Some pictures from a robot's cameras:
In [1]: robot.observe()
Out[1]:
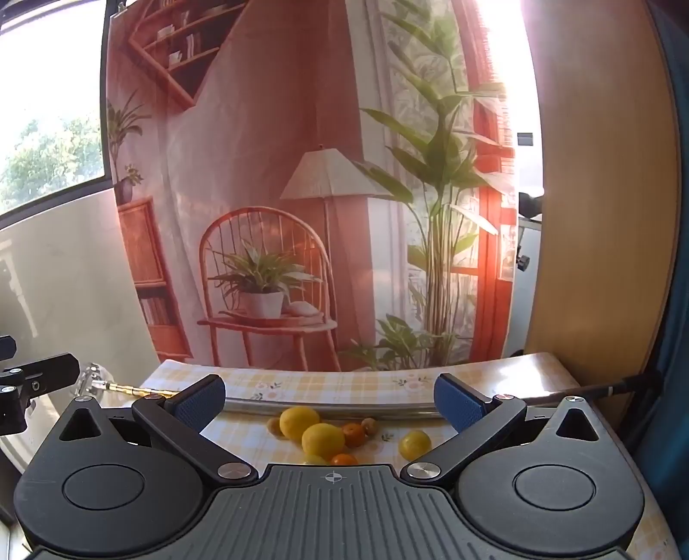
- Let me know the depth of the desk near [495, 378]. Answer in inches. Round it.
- Depth: 22 inches.
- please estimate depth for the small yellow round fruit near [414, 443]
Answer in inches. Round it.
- Estimated at 16 inches.
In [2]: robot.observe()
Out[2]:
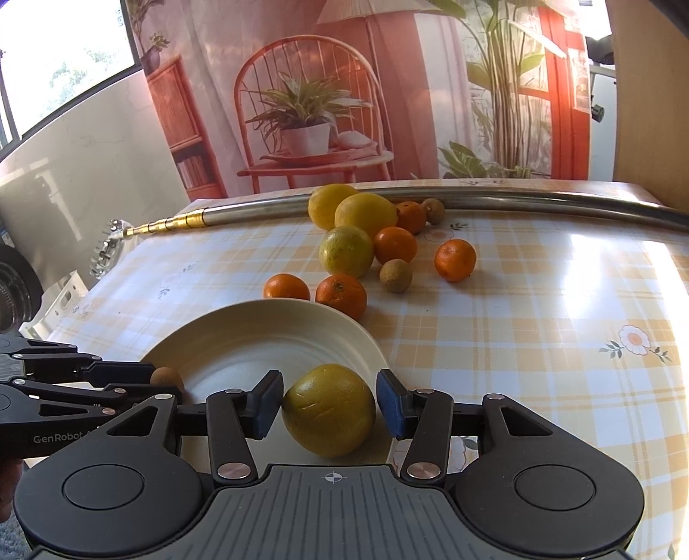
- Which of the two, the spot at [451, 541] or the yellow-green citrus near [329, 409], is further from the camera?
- The yellow-green citrus near [329, 409] is farther.
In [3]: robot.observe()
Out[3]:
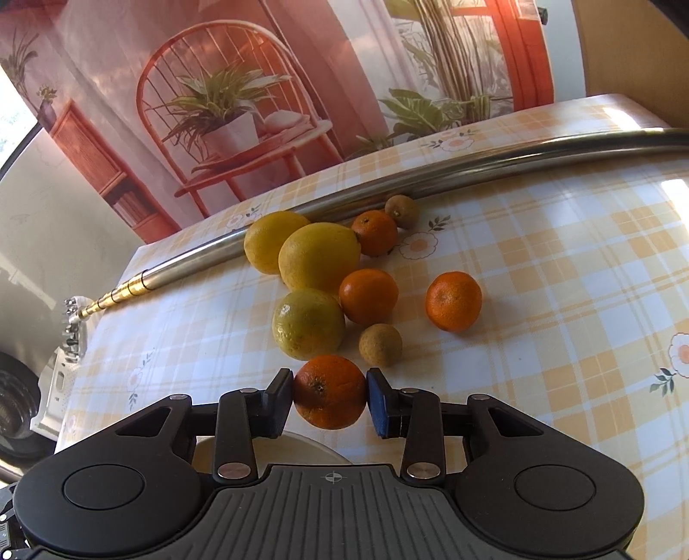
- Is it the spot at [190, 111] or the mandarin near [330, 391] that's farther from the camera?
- The more distant is the spot at [190, 111].
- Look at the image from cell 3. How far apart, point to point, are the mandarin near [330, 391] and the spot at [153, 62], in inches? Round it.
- Somewhere around 30 inches.
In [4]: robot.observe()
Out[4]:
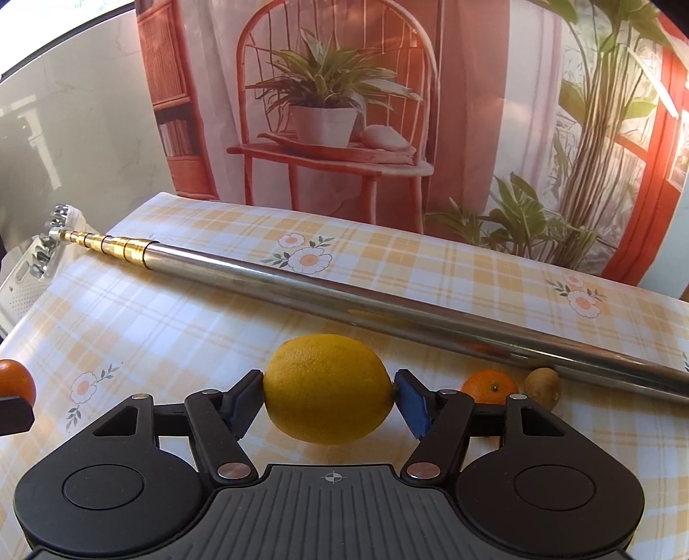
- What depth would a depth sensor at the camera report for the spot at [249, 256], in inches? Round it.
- Looks like 12 inches.
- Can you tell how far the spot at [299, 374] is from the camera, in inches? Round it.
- 5 inches from the camera.
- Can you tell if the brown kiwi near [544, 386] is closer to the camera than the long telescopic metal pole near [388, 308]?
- Yes
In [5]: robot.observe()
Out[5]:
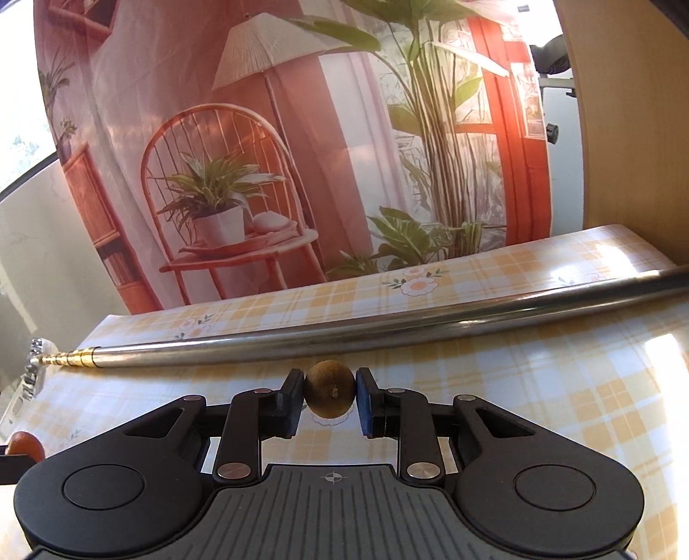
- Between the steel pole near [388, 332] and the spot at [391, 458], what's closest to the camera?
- The spot at [391, 458] is nearer the lens.
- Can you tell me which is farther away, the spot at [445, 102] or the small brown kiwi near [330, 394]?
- That would be the spot at [445, 102].
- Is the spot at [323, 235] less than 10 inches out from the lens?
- No
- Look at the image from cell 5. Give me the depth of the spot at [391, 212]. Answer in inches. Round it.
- About 24 inches from the camera.
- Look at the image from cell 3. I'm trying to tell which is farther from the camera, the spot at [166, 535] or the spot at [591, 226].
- The spot at [591, 226] lies farther out.
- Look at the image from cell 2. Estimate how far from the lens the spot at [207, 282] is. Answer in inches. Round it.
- 14 inches from the camera.
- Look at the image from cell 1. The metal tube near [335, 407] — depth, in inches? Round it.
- Roughly 20 inches from the viewpoint.
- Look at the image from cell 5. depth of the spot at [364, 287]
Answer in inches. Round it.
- About 14 inches.
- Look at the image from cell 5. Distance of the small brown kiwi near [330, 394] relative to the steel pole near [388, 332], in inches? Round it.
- It's about 5 inches.
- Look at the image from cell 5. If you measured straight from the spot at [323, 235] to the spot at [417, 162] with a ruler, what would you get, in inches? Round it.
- approx 10 inches
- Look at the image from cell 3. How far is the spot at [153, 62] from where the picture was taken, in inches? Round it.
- Looks like 19 inches.
